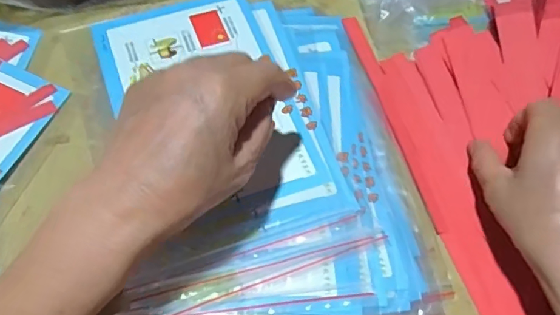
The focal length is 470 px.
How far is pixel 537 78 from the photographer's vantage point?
39.9 centimetres

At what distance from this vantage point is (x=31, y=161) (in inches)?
14.13

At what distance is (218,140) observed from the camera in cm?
24.1

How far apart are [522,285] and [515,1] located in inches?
9.48

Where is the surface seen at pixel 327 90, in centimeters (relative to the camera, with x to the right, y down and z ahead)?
(4.0, -5.6, 40.5)

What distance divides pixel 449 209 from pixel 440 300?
7.6 centimetres

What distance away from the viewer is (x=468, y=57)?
41.1 cm

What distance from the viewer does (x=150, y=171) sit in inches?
9.13

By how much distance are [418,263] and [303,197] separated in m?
0.095

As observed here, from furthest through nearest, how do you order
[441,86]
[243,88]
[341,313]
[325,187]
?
[441,86] > [325,187] > [341,313] > [243,88]

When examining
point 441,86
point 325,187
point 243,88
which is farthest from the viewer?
point 441,86

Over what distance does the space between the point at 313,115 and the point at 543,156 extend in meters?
0.168

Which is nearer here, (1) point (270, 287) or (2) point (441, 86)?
(1) point (270, 287)

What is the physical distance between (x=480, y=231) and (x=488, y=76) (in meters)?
0.132

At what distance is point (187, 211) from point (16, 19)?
30.7 cm

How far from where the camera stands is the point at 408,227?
353 millimetres

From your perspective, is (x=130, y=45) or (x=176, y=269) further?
(x=130, y=45)

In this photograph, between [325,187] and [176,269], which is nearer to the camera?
[176,269]

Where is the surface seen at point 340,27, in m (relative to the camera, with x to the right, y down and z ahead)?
(0.055, -0.119, 0.437)

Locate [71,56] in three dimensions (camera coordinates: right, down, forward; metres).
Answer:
(-0.183, -0.088, 0.404)

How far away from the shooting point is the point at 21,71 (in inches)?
15.49

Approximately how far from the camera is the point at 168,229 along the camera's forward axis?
0.235 m

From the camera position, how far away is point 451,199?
0.372 metres
